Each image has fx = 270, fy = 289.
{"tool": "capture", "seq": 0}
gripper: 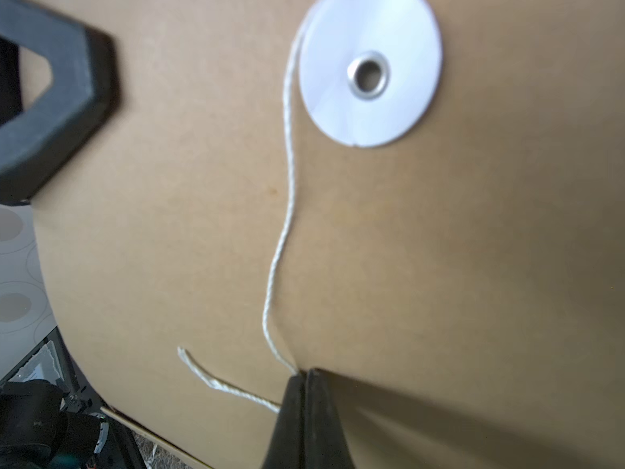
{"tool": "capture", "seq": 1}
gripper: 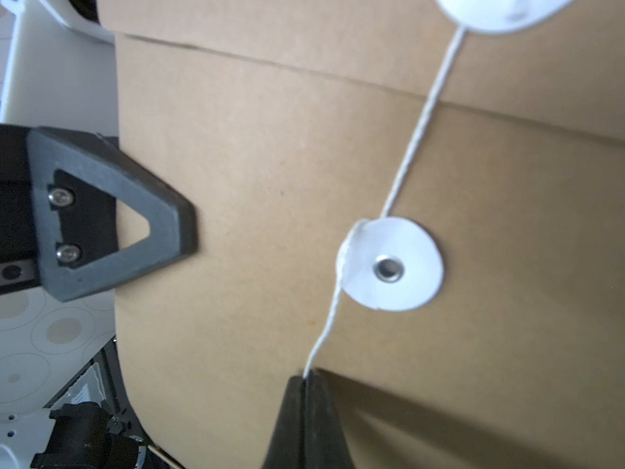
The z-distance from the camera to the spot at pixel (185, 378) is 121mm.
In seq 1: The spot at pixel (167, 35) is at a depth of 75mm.
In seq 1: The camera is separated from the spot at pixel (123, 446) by 405mm.
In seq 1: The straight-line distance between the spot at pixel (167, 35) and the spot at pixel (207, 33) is 16mm.
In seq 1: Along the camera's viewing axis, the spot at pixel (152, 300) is 114mm out.
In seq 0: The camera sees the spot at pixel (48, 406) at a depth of 322mm.
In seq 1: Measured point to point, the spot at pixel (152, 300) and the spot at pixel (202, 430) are 67mm apart.
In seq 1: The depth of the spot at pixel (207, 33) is 69mm.
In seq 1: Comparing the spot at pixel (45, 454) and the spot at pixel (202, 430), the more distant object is the spot at pixel (45, 454).
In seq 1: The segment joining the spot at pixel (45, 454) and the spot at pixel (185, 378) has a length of 366mm.
